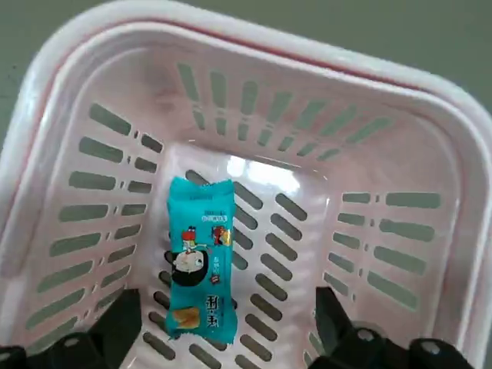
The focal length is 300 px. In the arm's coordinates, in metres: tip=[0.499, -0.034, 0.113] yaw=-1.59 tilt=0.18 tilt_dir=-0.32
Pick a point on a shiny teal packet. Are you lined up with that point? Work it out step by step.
Shiny teal packet: at (202, 254)
Where the gripper would land: (231, 261)
Gap right in the image: about -0.022 m
Gap up in the image: about 0.007 m
Image right, in the arm's axes = (cos(yaw), sin(yaw)) = (cos(-1.59), sin(-1.59)) = (-0.019, -1.000)
Image up, in the arm's axes = (-sin(yaw), cos(yaw)) = (1.000, -0.019)
Move = gap right * image right + gap up * image up = -0.022 * (-0.019, -1.000) + 0.007 * (1.000, -0.019) = (0.007, 0.022) m
Goal = tip + move = (0.499, -0.034) + (0.007, 0.022) = (0.506, -0.012) m
Length of the move = sqrt(0.007^2 + 0.022^2) = 0.023 m
Lined up (within 0.02 m)? 0.023 >= 0.02, so no
